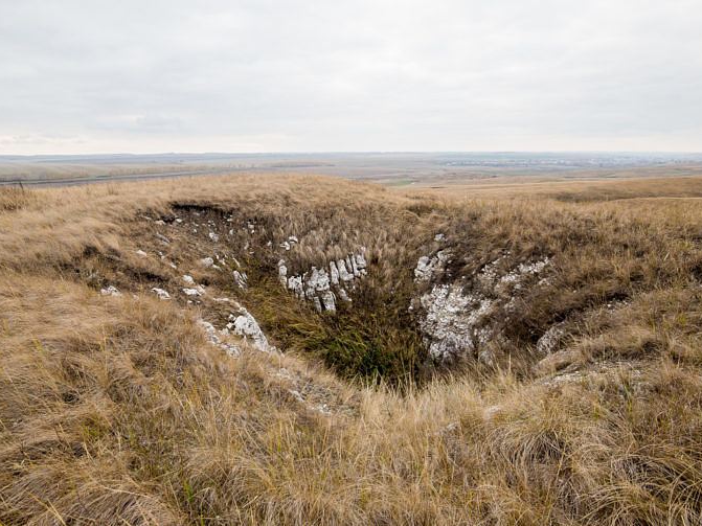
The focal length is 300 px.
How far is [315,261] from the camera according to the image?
443 inches

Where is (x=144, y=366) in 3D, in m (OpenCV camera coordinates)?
(-2.81, 1.41, 4.10)

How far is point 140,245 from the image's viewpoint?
908 cm

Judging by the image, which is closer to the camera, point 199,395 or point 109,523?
point 109,523

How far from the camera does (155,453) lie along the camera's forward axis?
286 cm

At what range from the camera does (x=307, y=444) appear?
337 centimetres

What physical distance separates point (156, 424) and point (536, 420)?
412cm

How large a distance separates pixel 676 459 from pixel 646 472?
263 mm

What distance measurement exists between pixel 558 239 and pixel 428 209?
17.7 ft

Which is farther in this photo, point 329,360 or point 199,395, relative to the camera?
point 329,360

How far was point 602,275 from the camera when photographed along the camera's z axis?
7567 millimetres

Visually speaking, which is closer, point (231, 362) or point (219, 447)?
point (219, 447)

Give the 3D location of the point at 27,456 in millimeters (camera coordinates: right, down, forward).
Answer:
(-2784, 1665, 2577)

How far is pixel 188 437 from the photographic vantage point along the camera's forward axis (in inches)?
122

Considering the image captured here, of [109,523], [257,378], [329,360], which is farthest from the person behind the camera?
[329,360]

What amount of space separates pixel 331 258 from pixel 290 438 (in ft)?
26.8

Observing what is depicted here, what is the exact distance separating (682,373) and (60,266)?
11106mm

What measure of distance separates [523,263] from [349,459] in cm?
832

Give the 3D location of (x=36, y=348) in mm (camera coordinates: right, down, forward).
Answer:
(-4061, 1104, 3860)

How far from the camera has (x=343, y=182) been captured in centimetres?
1862

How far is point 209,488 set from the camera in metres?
2.57

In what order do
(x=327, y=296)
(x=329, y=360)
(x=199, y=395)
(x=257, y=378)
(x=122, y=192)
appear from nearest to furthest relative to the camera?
(x=199, y=395) < (x=257, y=378) < (x=329, y=360) < (x=327, y=296) < (x=122, y=192)

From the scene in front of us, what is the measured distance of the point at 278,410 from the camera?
4125 millimetres
